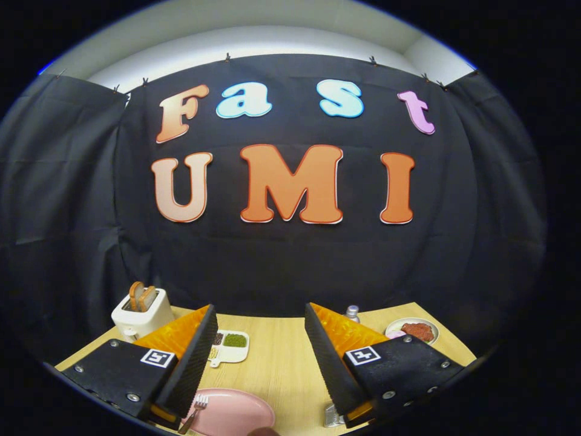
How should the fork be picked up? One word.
Carefully
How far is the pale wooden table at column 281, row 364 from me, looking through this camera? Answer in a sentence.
The depth is 388 millimeters.
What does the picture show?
A fisheye view of a gripper over a wooden table with a toaster, plates and food, in front of a black curtain with colourful letters on it.
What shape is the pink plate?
Round or oval
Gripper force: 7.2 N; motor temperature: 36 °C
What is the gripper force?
The gripper force is 7.2 N.
